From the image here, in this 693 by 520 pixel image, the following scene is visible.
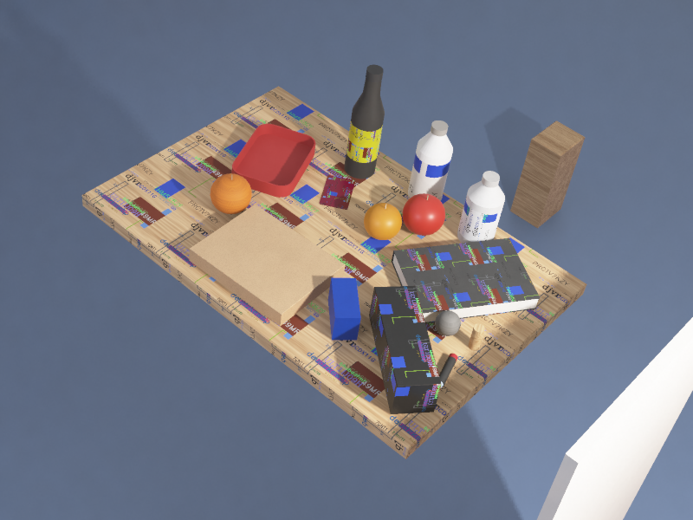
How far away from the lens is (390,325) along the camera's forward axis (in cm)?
173.1

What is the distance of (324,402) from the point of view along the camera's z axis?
2872 millimetres

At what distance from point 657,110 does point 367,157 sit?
2.25 metres

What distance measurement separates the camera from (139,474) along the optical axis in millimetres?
2654

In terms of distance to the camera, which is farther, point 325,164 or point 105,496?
point 105,496

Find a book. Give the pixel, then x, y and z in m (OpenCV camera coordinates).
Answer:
[467, 278], at (0.209, 0.032, 1.887)

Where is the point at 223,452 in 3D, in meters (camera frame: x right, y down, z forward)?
(-0.308, 0.481, 2.726)

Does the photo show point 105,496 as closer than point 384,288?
No

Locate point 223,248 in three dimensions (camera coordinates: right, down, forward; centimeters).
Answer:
(-21.1, -2.0, 186.9)

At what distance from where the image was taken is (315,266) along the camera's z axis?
1.86 meters

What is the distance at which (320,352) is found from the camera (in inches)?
69.64

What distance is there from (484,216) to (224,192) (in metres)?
0.46

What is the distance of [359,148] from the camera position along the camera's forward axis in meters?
2.03

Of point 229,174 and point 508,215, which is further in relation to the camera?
point 508,215

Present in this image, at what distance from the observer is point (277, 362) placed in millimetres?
2949

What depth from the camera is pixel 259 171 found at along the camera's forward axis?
2062 mm

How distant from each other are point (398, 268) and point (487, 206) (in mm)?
190

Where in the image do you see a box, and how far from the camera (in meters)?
[266,263], 1.854 meters

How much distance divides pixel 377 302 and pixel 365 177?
0.39 metres
